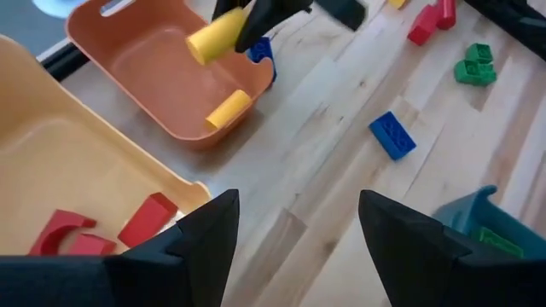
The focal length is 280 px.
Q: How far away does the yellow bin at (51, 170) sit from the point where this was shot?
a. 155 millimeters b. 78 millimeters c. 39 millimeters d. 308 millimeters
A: d
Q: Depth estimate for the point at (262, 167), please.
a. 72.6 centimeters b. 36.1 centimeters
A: b
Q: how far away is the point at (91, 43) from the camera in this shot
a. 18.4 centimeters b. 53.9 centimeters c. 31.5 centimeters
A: c
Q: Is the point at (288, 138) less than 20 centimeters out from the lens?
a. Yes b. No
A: b
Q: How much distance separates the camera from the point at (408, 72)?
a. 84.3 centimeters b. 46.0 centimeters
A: b
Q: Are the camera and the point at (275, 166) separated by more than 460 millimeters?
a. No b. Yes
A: a
